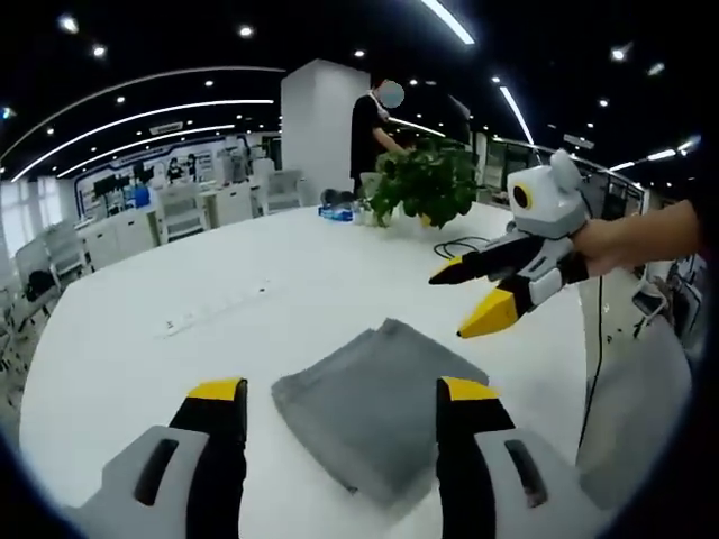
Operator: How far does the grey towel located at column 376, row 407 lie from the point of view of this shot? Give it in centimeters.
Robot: 22.4 cm
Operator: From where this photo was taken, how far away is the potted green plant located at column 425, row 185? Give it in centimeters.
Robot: 63.6 cm
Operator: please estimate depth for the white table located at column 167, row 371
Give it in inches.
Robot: 9.6 in
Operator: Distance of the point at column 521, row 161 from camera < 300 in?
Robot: yep
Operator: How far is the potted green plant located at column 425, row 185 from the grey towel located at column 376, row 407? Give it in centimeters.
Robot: 60.0 cm
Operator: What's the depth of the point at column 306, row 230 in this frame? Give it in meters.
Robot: 0.807 m
